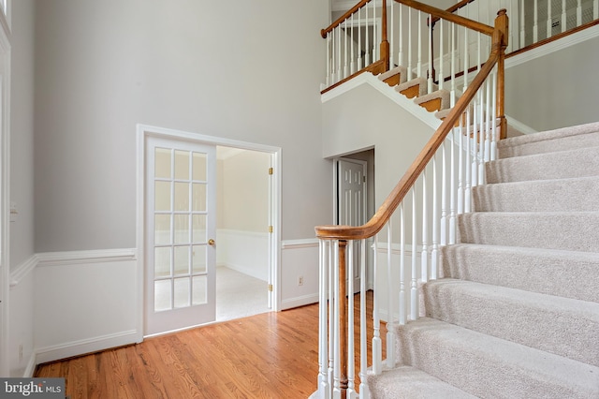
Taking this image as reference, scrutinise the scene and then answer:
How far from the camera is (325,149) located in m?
4.09

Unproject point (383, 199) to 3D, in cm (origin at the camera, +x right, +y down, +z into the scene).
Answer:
(93, -1, 320)

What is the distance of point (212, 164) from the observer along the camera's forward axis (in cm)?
329

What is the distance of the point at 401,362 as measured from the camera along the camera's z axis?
152 cm

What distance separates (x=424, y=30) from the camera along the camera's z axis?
14.4ft

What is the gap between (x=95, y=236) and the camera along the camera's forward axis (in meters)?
2.60

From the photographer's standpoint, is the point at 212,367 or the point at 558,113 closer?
the point at 212,367

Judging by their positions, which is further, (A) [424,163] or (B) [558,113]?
(B) [558,113]

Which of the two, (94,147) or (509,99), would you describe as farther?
(509,99)

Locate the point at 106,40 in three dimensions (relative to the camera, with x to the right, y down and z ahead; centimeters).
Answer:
(-180, -148, 268)

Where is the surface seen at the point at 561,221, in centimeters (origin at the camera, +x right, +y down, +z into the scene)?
(140, 12, 154)

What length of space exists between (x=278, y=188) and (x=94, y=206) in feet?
6.38

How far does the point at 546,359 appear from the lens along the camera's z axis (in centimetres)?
115

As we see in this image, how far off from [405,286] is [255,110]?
2.77m

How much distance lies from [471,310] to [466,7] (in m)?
3.95

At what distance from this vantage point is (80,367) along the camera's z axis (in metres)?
2.30

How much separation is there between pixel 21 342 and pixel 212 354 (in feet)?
4.30

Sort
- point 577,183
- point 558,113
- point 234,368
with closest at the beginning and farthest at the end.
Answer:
point 577,183 < point 234,368 < point 558,113

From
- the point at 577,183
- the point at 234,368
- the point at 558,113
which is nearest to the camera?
the point at 577,183

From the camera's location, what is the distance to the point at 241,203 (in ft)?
19.6

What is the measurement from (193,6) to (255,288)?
390 centimetres

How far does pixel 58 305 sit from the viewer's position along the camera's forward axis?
2.43m

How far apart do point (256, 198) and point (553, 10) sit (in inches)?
195
